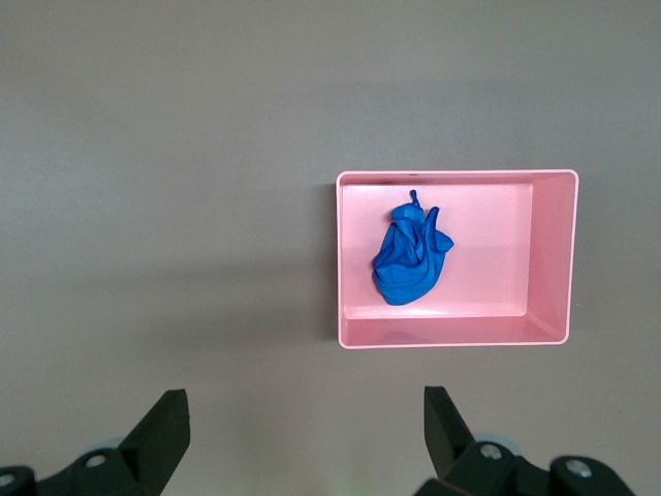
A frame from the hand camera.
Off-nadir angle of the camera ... 8 degrees
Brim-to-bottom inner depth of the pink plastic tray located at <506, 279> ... 0.076 m
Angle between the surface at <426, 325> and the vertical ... 11 degrees
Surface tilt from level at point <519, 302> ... 1 degree
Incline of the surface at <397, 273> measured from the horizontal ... 7 degrees
